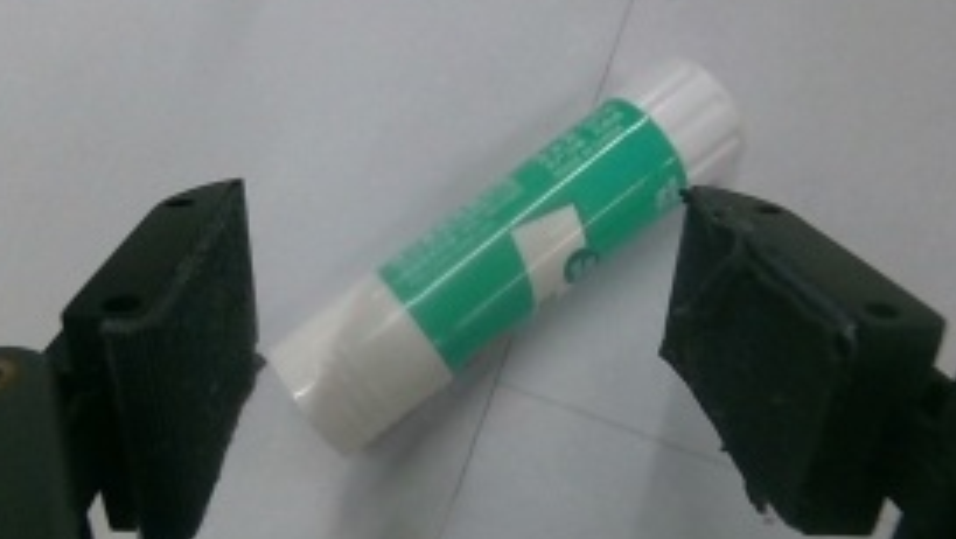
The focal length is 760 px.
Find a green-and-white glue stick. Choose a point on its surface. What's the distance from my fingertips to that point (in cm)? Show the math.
Where the fingertips would meet: at (446, 278), depth ≈ 10.8 cm
Green-and-white glue stick: at (379, 351), depth ≈ 13.6 cm
Ahead = object depth - fingertip depth = 13.6 - 10.8 = 2.8 cm
Right of the fingertips ≈ -1.1 cm
Down from the fingertips ≈ 1.2 cm
Straight-line distance = sqrt(ahead^2 + right^2 + down^2) = sqrt(2.8^2 + (-1.1)^2 + 1.2^2) = 3.2 cm
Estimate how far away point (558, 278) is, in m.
0.139
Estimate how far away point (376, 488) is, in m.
0.153
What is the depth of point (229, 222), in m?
0.100
